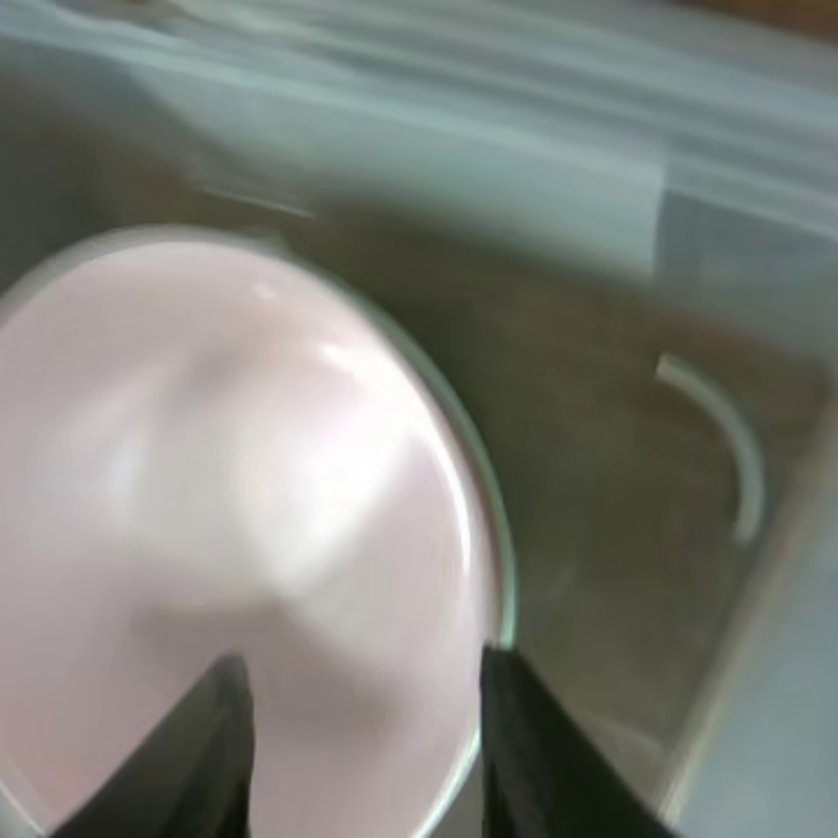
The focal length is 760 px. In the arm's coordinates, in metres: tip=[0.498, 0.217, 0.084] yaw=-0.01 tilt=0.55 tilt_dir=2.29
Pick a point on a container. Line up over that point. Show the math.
Container: pixel (620, 187)
Where the gripper would land: (462, 583)
Error right in the picture ≈ 0.027 m
Error up in the picture ≈ 0.081 m
Picture right, in the arm's axes = (cos(yaw), sin(yaw)) = (cos(-0.01), sin(-0.01)) = (1.000, -0.010)
Picture up, in the arm's axes = (-sin(yaw), cos(yaw)) = (0.010, 1.000)
Move = error right * picture right + error up * picture up = 0.027 * (1.000, -0.010) + 0.081 * (0.010, 1.000) = (0.028, 0.081) m
Goal = tip + move = (0.498, 0.217) + (0.028, 0.081) = (0.526, 0.298) m
Distance to move = sqrt(0.028^2 + 0.081^2) = 0.086 m
Already lined up (within 0.02 m)? 0.086 >= 0.02, so no
